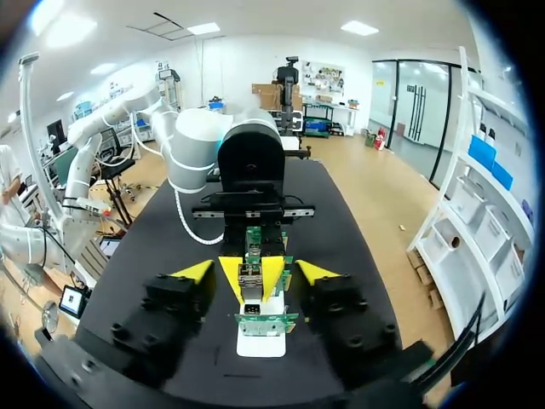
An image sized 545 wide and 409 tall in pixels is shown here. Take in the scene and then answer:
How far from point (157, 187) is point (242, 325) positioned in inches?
92.87

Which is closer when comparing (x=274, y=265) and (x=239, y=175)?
(x=274, y=265)

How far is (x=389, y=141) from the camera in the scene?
10.655 ft

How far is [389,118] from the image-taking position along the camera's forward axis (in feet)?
10.477

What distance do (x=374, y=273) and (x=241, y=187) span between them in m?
0.349

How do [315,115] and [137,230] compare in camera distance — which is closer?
[137,230]

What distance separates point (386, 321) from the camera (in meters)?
0.221

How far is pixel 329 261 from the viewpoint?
1.194ft

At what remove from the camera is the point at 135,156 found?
120.55 inches

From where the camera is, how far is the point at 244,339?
0.227 m

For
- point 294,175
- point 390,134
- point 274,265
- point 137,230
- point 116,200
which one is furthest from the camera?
point 390,134

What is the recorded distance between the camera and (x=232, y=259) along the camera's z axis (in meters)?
0.149

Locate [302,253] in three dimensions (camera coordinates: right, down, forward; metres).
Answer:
(0.093, 0.124, 0.389)

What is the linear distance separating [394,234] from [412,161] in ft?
8.413

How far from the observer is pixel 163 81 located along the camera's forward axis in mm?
2743

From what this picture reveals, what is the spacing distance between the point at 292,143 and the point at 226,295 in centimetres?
190.7

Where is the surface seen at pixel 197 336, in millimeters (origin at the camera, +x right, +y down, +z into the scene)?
(-110, 239, 229)

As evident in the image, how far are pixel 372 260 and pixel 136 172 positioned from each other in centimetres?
329.0

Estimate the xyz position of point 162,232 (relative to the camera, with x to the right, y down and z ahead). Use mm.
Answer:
(-278, 93, 443)

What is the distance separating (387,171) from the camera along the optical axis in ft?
7.677

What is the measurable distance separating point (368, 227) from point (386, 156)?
7.652 ft

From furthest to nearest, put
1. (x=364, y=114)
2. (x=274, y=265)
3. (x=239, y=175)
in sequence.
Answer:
(x=364, y=114) > (x=239, y=175) > (x=274, y=265)

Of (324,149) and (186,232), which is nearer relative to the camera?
(186,232)
